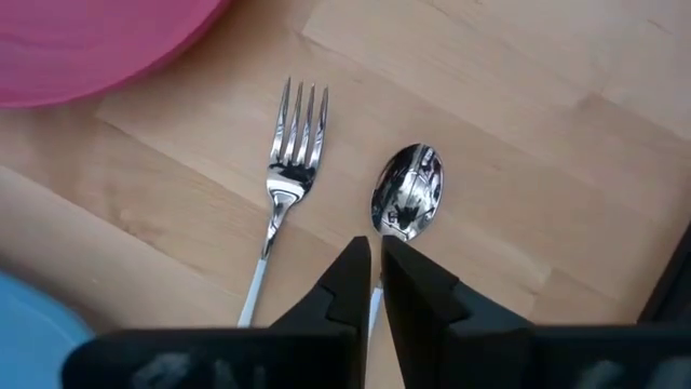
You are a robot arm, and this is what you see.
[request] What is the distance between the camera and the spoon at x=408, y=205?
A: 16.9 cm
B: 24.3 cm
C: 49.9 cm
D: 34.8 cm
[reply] A
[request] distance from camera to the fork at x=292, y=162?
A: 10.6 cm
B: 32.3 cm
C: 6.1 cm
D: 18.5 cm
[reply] D
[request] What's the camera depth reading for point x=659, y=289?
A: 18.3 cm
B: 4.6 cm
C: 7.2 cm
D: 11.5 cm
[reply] A
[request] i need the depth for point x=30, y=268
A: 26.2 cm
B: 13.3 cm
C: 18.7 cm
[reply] C
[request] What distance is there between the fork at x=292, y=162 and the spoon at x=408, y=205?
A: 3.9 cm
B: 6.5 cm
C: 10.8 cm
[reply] B
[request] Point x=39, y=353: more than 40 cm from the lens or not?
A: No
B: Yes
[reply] A
